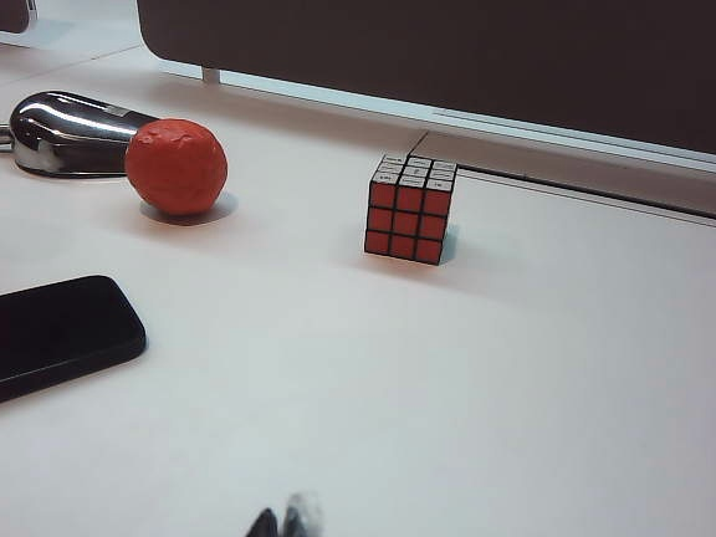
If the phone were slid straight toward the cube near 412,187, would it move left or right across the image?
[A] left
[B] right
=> [B] right
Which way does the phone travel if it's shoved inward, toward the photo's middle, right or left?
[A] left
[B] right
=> [B] right
